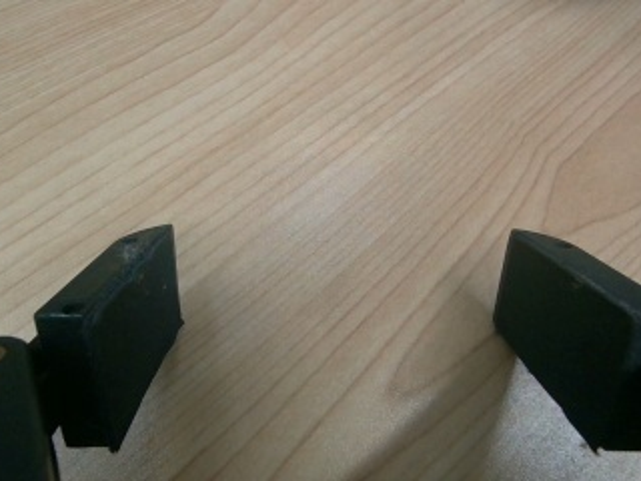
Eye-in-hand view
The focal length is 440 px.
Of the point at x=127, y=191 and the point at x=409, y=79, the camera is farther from the point at x=409, y=79.
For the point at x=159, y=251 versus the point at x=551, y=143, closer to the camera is the point at x=159, y=251.
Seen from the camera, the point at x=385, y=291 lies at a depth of 11 cm.
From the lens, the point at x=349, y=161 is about 12 cm away.
